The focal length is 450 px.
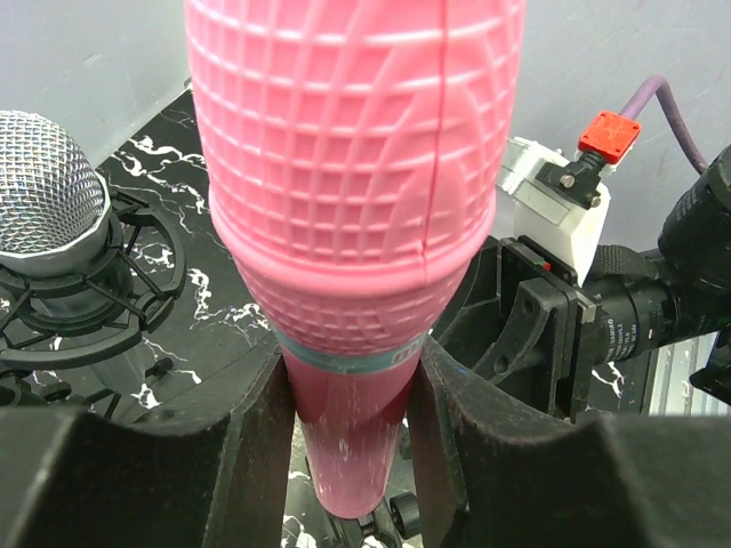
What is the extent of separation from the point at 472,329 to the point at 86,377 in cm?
39.4

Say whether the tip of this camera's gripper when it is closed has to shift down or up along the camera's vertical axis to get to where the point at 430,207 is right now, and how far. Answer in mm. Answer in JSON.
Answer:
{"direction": "up", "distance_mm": 27}

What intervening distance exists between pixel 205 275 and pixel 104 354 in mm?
341

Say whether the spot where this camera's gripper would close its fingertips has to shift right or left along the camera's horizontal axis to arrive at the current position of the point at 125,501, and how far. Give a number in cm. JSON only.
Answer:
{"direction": "left", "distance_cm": 2.0}

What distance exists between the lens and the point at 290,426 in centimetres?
11.8

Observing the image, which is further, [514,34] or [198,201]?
[198,201]

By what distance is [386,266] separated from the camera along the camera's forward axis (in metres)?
0.06

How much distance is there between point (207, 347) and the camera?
480mm

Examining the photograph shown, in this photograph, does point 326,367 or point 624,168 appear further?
point 624,168

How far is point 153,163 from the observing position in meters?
0.58

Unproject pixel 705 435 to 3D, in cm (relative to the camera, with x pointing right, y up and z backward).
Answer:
(2.6, -1.2, -3.3)

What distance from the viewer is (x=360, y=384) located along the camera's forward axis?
0.312ft

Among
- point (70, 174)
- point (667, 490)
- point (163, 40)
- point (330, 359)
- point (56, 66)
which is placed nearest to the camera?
point (667, 490)

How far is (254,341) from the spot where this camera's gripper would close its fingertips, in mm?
362

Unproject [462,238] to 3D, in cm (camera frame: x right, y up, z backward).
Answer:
(1.5, 0.6, -6.6)

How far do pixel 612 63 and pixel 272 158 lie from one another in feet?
1.55

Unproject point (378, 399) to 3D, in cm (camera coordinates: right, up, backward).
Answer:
(0.5, -2.8, -10.3)

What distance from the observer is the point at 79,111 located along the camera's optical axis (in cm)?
51.8

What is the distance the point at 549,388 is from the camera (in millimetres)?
217

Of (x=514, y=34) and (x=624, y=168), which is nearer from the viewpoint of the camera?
(x=514, y=34)

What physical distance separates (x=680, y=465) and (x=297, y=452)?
44.9 centimetres

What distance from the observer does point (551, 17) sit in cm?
40.5

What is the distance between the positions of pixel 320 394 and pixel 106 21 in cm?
57.2

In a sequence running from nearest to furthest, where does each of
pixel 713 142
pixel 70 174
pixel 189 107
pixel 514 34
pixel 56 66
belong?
pixel 514 34
pixel 70 174
pixel 713 142
pixel 56 66
pixel 189 107

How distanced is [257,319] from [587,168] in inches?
15.28

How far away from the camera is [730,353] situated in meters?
0.24

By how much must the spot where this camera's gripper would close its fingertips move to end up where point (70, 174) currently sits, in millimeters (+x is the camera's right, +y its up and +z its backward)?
(-100, 55, -7)
